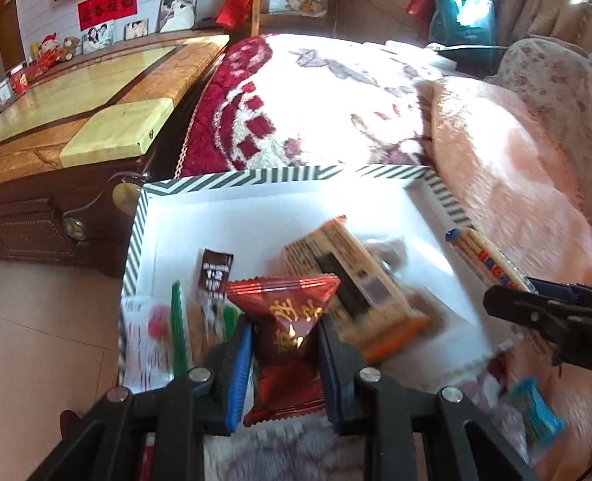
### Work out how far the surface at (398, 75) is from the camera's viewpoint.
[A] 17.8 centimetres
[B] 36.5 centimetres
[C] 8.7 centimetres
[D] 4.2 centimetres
B

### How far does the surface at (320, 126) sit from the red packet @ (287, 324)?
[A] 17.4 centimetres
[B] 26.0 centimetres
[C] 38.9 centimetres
B

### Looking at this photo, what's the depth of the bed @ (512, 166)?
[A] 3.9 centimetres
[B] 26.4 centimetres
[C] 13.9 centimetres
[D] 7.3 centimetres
B

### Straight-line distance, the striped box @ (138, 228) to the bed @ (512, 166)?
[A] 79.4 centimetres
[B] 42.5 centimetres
B

